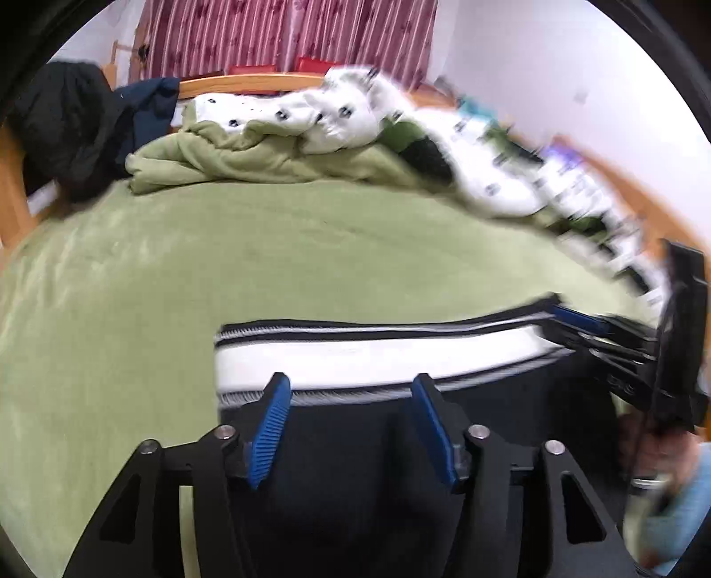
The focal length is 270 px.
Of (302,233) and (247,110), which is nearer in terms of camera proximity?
(302,233)

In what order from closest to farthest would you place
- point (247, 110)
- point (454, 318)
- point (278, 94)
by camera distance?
point (454, 318) < point (247, 110) < point (278, 94)

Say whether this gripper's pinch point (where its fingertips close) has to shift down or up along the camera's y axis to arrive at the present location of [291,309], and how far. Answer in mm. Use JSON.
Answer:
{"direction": "up", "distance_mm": 35}

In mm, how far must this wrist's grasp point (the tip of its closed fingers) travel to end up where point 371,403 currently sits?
22

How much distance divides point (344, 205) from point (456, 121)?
1.519ft

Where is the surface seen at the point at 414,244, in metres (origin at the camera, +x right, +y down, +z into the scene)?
(0.093, -0.096, 0.390)

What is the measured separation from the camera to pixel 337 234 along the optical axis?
37.7 centimetres

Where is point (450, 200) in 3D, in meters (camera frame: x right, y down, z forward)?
(0.240, -0.263, 0.595)

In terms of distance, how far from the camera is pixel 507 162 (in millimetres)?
549

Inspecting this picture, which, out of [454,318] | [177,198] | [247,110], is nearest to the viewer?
[454,318]

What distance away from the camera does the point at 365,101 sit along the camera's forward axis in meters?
0.469

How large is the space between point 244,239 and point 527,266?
482 mm

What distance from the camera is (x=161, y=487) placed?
0.049 m

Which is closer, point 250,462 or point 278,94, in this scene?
point 250,462

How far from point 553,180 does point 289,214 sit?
0.704m

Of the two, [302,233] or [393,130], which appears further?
[393,130]

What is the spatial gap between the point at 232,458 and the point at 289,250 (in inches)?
11.61

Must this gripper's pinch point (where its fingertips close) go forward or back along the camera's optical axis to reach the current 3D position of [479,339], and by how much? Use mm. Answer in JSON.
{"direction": "forward", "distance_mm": 55}

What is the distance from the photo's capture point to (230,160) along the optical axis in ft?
1.491

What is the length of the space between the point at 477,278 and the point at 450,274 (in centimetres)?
4.6

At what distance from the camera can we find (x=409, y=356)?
6.53 inches

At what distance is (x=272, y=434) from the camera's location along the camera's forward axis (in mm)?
85

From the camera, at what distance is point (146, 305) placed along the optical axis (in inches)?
8.96

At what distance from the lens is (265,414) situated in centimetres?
8.5

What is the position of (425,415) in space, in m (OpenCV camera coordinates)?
(0.028, 0.040, 0.095)

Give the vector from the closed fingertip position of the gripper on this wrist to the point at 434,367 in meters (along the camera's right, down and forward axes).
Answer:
(0.053, 0.002, 0.034)

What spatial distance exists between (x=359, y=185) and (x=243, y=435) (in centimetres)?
56.8
